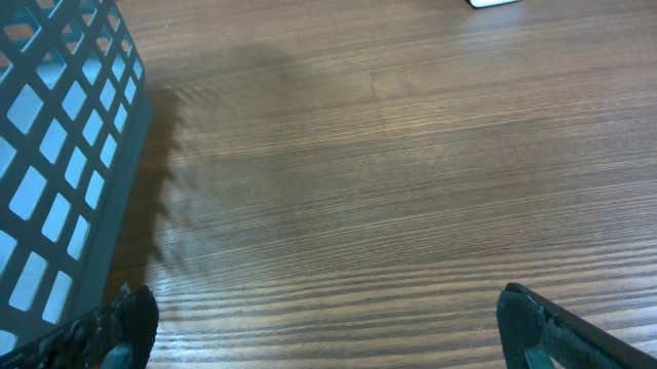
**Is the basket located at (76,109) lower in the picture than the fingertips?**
No.

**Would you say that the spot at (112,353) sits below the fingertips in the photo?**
Yes.

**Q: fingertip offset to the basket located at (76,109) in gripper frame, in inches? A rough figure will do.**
That's 6 inches left, 1 inch up and 5 inches forward.

